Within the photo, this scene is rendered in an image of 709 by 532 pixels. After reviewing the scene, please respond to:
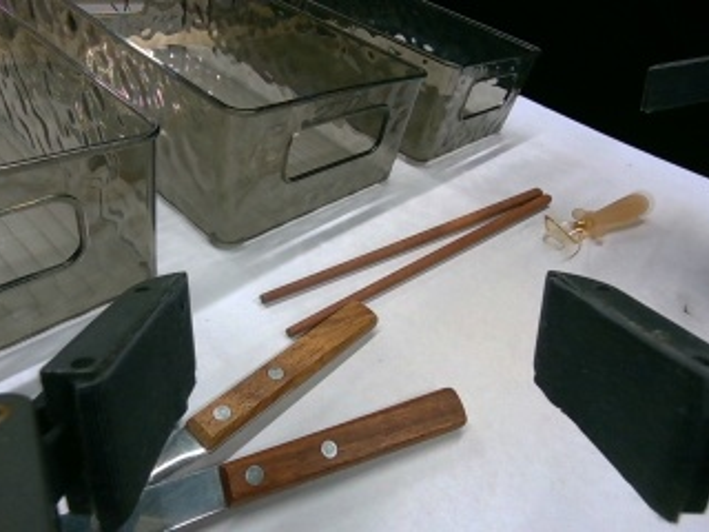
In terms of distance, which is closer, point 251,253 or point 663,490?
point 663,490

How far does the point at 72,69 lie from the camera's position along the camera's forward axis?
0.199 m

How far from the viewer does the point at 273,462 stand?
15.6 centimetres

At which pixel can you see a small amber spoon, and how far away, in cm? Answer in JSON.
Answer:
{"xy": [603, 216], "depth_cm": 35.6}

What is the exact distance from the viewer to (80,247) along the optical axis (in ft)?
0.563

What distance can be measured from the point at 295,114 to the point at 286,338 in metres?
0.103

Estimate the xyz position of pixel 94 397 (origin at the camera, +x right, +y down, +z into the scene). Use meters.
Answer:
(-0.033, 0.017, 0.059)

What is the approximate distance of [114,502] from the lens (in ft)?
0.209

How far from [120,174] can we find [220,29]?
0.292 metres

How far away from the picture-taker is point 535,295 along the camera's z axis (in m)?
0.281

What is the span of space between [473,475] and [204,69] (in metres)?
0.382

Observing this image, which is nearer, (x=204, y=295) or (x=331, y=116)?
(x=204, y=295)

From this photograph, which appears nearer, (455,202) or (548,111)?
(455,202)

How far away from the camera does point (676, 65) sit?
27.9 cm

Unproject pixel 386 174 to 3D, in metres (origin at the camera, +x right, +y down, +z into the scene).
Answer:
(0.022, -0.063, 0.333)

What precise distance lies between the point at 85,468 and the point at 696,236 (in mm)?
459

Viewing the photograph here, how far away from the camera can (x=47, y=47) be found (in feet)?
0.679

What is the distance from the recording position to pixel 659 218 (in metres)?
0.407
